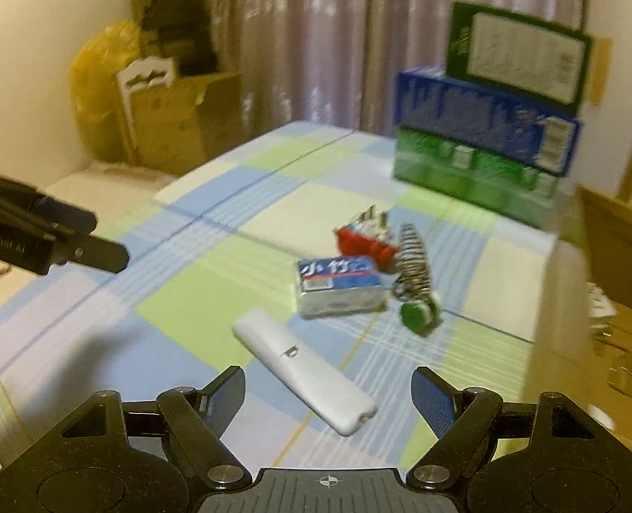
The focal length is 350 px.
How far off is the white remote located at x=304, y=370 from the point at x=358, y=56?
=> 1515 mm.
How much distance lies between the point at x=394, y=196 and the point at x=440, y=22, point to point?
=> 1160 mm.
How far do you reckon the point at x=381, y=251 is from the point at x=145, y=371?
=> 264 mm.
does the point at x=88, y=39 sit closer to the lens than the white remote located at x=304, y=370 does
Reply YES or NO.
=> NO.
